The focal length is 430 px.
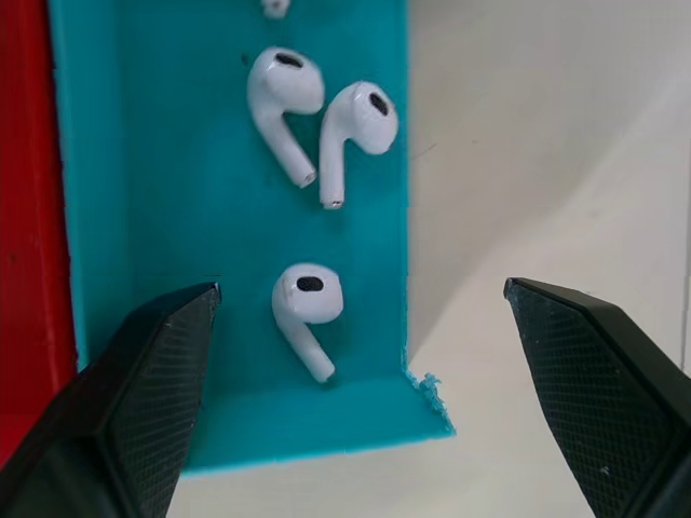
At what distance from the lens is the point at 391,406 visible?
0.403ft

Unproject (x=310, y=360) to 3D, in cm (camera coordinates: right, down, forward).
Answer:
(-0.8, 3.0, 12.4)

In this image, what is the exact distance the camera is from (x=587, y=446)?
71mm

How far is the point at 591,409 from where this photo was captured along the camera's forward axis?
0.070 meters

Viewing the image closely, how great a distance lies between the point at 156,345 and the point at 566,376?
0.072 metres

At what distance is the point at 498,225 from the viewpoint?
0.514 feet

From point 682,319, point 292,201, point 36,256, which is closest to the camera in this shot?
point 36,256

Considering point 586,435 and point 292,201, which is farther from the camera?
point 292,201

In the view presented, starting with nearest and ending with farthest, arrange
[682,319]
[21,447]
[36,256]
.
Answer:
[21,447]
[36,256]
[682,319]

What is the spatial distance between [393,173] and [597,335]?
0.082m

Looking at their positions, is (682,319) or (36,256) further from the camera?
(682,319)

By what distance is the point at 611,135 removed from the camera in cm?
16.6

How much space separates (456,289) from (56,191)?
123 millimetres

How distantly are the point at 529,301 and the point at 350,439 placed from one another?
55 mm

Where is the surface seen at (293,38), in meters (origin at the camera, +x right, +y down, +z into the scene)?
(-0.013, -0.063, 0.121)

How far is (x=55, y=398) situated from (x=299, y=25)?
0.361 feet

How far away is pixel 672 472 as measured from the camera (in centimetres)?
5.6

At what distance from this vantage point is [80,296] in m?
0.074

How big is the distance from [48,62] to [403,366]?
0.122m

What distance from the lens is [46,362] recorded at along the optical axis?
0.302ft

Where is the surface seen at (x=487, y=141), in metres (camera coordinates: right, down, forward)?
(0.053, -0.042, 0.151)

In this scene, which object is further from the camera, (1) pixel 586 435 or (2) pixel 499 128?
(2) pixel 499 128

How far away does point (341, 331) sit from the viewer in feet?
0.438
